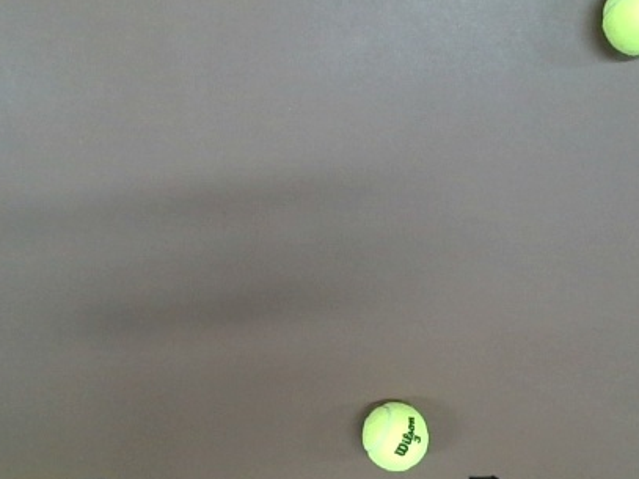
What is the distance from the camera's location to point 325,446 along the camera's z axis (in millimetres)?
664

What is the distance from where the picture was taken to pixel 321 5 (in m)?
0.55

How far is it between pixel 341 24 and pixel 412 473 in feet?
1.56

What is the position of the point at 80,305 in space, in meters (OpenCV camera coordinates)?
(-0.250, 0.070, 0.637)

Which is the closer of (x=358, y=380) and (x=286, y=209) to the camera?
(x=286, y=209)

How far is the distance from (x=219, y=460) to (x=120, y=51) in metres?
0.44

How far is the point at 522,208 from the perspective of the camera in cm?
58.8

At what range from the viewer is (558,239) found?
59.4cm

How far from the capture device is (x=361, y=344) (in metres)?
0.63

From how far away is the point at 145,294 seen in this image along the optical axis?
0.63 m

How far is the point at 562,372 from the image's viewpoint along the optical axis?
62.8 centimetres

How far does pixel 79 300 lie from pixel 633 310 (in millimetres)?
571

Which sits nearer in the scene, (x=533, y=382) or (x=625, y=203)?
(x=625, y=203)

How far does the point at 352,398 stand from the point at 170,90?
0.36m

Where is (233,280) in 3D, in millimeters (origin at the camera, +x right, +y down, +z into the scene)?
(-88, 42, 621)

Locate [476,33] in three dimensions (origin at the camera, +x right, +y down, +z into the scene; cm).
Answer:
(14.1, -18.5, 55.1)

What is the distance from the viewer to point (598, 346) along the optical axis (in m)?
0.62

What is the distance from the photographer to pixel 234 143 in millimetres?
587

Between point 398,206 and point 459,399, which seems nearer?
point 398,206

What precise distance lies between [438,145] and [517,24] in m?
0.13

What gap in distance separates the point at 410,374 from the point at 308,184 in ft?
0.75
